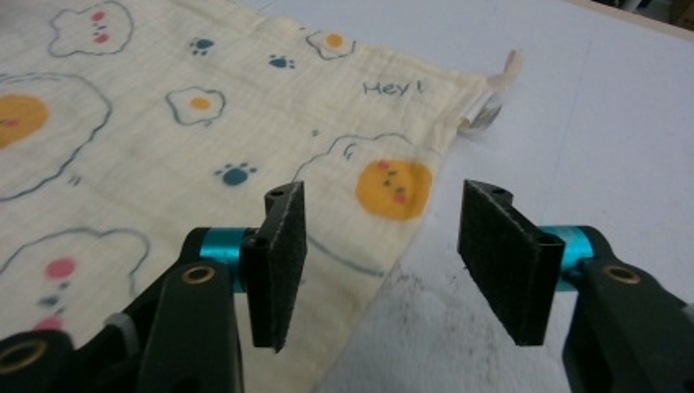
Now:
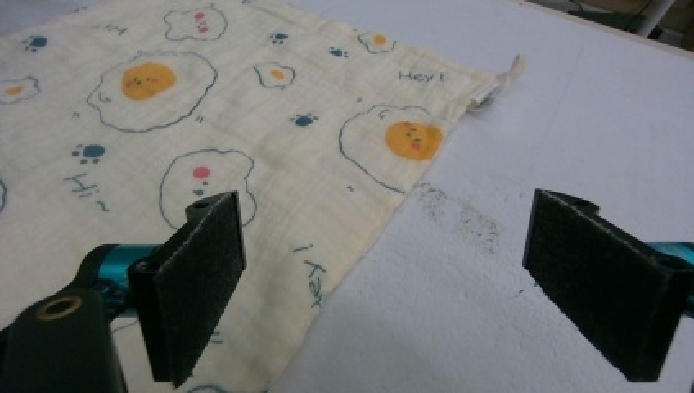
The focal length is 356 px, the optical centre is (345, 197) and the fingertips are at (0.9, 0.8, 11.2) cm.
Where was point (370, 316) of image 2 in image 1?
out of view
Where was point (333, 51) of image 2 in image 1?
[274, 61]
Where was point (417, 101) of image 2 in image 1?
[391, 125]
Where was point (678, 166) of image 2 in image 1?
out of view
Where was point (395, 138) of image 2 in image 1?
[369, 189]
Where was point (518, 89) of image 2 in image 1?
[517, 97]
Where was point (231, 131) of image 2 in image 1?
[120, 198]
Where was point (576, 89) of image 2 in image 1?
[589, 95]
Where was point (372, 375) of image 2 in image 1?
out of view
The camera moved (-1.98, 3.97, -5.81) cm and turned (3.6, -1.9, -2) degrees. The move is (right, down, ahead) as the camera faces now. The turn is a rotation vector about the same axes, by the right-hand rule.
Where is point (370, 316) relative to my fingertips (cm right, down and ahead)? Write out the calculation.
Match in image 1: out of view, so can't triangulate
Estimated depth ~ 14.5 cm
Right of the camera = (x - centre x) * depth / focal length = (370 - 345) * 14.5 / 356 = 1.0 cm
Down from the camera = (y - centre y) * depth / focal length = (316 - 197) * 14.5 / 356 = 4.8 cm
From the fingertips = (right, down, depth) - fingertips = (1.0, 4.8, 14.5) - (0.9, 0.8, 11.2) = (0.1, 4.0, 3.3) cm
Would closing now pinch that exact spot? no
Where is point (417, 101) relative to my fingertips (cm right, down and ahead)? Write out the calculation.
Match in image 1: (391, 125)
Lens distortion: small
With the camera's turn undone = (391, 125) rotated by (-3.6, 1.9, 2) degrees = (405, 150)
Parallax in y = 150 - 101 = 49 px
Pixels from centre = 150 - 197 = -47 px
Depth = (focal length * move down - pixels from centre * move ahead) / parallax = (356 * 3.97 - (-47) * (-5.81)) / 49 = (1413.32 - 273.07) / 49 = 1140.25 / 49 = 23.3 cm
Right of the camera = (x - centre x) * depth / focal length = (417 - 345) * 23.3 / 356 = 4.7 cm
Down from the camera = (y - centre y) * depth / focal length = (101 - 197) * 23.3 / 356 = -6.3 cm
From the fingertips = (right, down, depth) - fingertips = (4.7, -6.3, 23.3) - (0.9, 0.8, 11.2) = (3.8, -7.1, 12.1) cm
Would closing now pinch that exact spot? no
